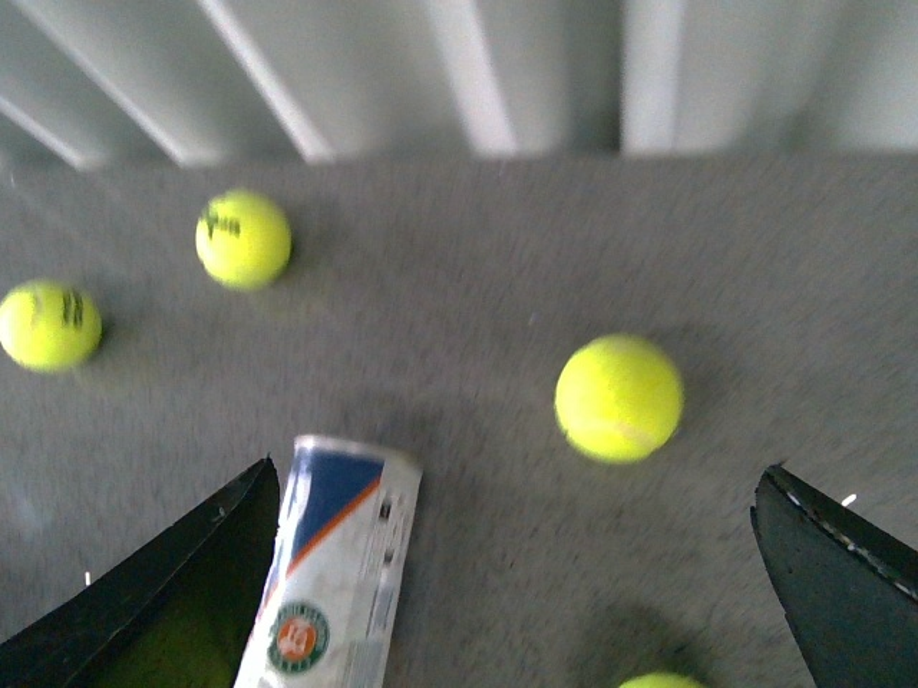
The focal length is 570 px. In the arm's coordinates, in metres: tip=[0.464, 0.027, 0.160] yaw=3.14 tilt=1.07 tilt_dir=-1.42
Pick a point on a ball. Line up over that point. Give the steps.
Ball: pixel (620, 394)
Spot straight below the gripper: (595, 615)
Gap right in the picture ≈ 0.027 m
Gap up in the picture ≈ 0.096 m
Picture right, in the arm's axes = (cos(yaw), sin(yaw)) = (cos(3.14), sin(3.14)) = (-1.000, 0.002)
Picture up, in the arm's axes = (-sin(yaw), cos(yaw)) = (-0.002, -1.000)
Move = gap right × picture right + gap up × picture up = 0.027 × (-1.000, 0.002) + 0.096 × (-0.002, -1.000) = (-0.027, -0.096) m
New position = tip + move = (0.464, 0.027) + (-0.027, -0.096) = (0.437, -0.069) m
Distance to move = √((-0.027)² + (-0.096)²) = 0.100 m
Lined up already (within 0.02 m)? 0.100 ≥ 0.02, so no
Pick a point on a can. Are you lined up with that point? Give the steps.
Can: pixel (330, 598)
Spot straight below the gripper: (595, 615)
Gap right in the picture ≈ -0.122 m
Gap up in the picture ≈ 0.003 m
Picture right, in the arm's axes = (cos(yaw), sin(yaw)) = (cos(3.14), sin(3.14)) = (-1.000, 0.002)
Picture up, in the arm's axes = (-sin(yaw), cos(yaw)) = (-0.002, -1.000)
Move = gap right × picture right + gap up × picture up = -0.122 × (-1.000, 0.002) + 0.003 × (-0.002, -1.000) = (0.122, -0.003) m
New position = tip + move = (0.464, 0.027) + (0.122, -0.003) = (0.586, 0.024) m
Distance to move = √(0.122² + (-0.003)²) = 0.122 m
Lined up (within 0.02 m)? 0.122 ≥ 0.02, so no
